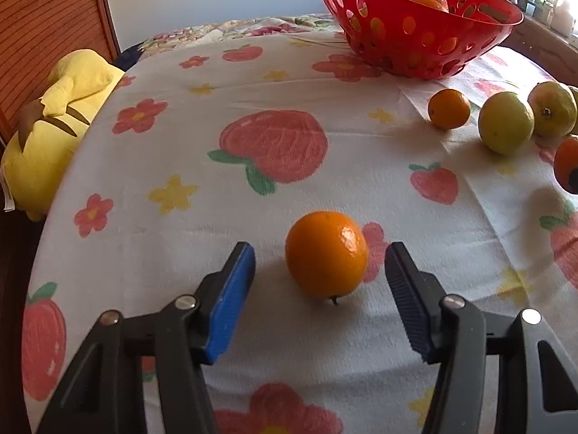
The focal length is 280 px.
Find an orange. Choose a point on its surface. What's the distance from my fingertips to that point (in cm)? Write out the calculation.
Where the fingertips would meet: pixel (321, 248), depth ≈ 13.1 cm
Orange: pixel (326, 260), depth ≈ 9.8 cm
Forward = object depth - fingertip depth = 9.8 - 13.1 = -3.3 cm
Right of the fingertips ≈ 0.2 cm
Down from the fingertips ≈ -0.4 cm
Straight-line distance = sqrt(forward^2 + right^2 + down^2) = sqrt((-3.3)^2 + 0.2^2 + (-0.4)^2) = 3.3 cm
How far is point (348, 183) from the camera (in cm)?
16.6
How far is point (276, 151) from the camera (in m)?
0.183
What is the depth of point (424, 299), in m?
0.074
